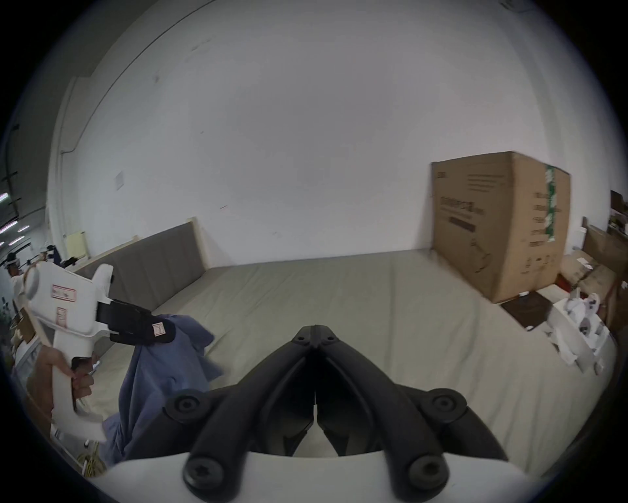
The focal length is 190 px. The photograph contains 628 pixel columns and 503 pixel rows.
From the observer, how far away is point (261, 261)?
3.825 ft

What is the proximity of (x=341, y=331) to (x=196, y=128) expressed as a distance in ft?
4.675

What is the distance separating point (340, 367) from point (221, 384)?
1.490 feet

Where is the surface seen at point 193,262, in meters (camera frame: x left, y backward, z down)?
(0.786, -1.055, 0.069)

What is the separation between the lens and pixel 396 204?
0.941 metres

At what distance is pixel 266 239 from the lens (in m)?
1.105

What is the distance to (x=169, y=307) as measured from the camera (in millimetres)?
721

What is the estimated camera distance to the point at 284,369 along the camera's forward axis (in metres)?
0.068

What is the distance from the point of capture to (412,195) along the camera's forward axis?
911mm

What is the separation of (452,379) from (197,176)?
5.036 ft

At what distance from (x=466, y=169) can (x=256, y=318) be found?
0.988m

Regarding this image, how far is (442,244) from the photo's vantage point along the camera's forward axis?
839 millimetres

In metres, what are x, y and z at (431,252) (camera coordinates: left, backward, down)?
(-0.652, -0.900, 0.004)

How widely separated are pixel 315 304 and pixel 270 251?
0.591 meters

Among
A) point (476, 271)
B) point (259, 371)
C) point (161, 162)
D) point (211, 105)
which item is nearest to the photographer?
point (259, 371)

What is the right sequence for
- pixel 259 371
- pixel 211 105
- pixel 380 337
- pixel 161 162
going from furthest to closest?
pixel 161 162 → pixel 211 105 → pixel 380 337 → pixel 259 371

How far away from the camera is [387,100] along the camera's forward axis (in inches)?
29.03

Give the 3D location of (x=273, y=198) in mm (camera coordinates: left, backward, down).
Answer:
(230, -1018, -306)

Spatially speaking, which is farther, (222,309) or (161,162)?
(161,162)

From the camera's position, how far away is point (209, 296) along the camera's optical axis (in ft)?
2.601

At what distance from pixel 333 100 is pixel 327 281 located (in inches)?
37.17

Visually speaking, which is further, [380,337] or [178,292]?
[178,292]

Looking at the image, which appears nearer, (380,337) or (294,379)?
(294,379)
